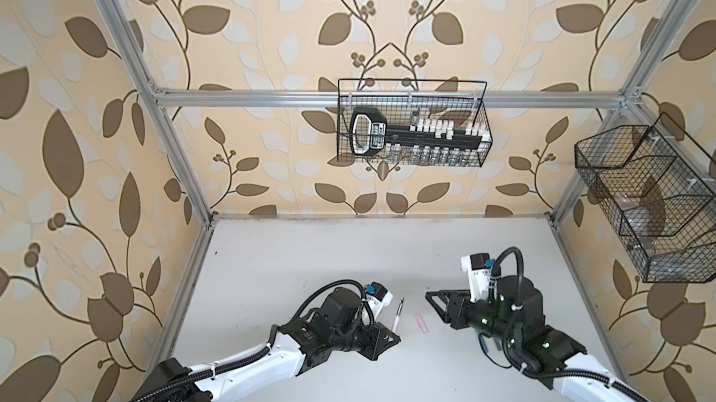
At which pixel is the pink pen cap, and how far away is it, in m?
(422, 323), 0.969 m
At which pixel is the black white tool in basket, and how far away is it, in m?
(370, 132), 0.847 m
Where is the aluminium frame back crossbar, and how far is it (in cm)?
(157, 97), 92.3 cm
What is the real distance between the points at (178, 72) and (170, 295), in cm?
60.4
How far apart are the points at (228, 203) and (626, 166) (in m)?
1.140
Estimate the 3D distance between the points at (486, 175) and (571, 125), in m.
0.253
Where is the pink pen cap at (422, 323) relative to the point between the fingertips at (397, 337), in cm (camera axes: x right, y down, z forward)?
8.2, -0.1, 15.9
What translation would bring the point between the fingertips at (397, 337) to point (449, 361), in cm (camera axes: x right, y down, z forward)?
13.5, 7.8, 8.5
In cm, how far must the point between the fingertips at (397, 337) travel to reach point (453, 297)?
17.9
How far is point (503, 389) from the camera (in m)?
0.861
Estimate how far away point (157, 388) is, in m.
0.420
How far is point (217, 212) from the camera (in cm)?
127.1
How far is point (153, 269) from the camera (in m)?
0.972
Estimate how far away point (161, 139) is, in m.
1.004
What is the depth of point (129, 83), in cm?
88.6
